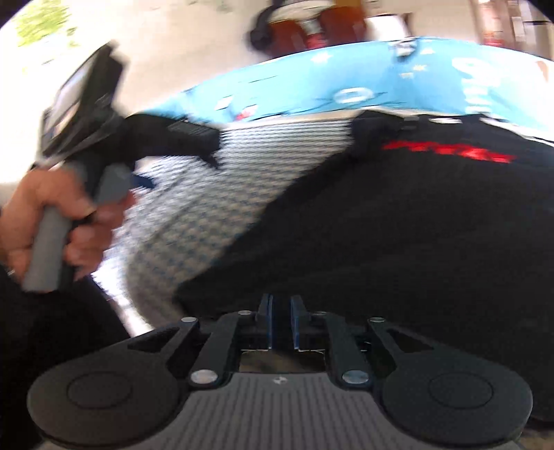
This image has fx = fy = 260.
> The point at (194, 299) and the point at (282, 39): which is further from the camera?
the point at (282, 39)
> Which of these is closer to the viewer: the point at (437, 62) or the point at (254, 125)?
the point at (437, 62)
> Please compute the straight-line distance between the point at (437, 62) and the point at (194, 299). Use millimetres.
589 millimetres
> Quick one: how much further out is the point at (427, 133) than the point at (345, 207)? Use millimetres.
69 millimetres
> I'd like the distance from the camera to the point at (402, 122). Use millimetres.
354 millimetres
> For the log: distance between the point at (282, 39) and the point at (345, 207)? Use millimetres.
1732 millimetres
> Find the distance between the point at (427, 133) and the point at (254, 125). Use millimetres.
437 millimetres
